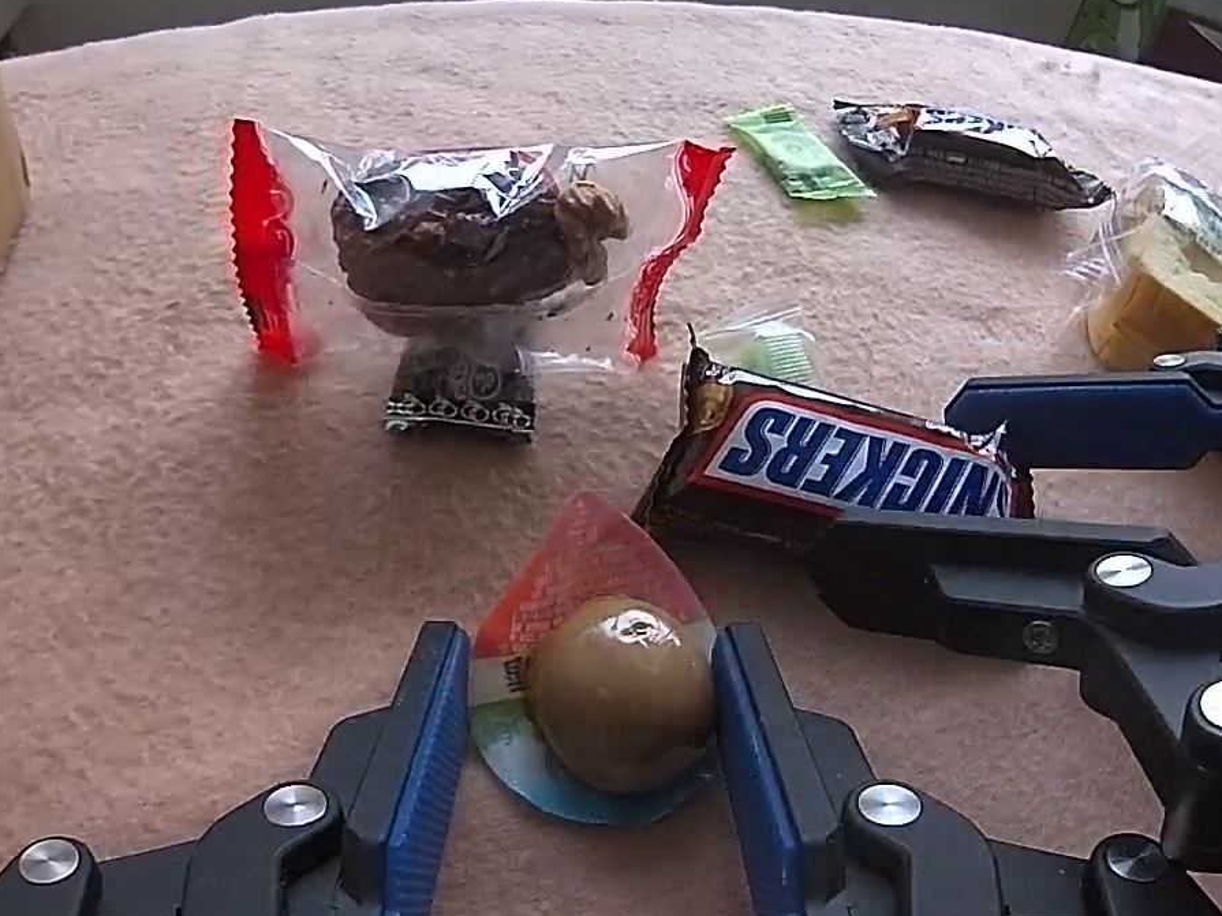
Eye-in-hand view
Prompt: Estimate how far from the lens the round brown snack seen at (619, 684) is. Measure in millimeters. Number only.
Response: 108

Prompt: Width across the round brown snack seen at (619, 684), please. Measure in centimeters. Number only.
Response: 2.5

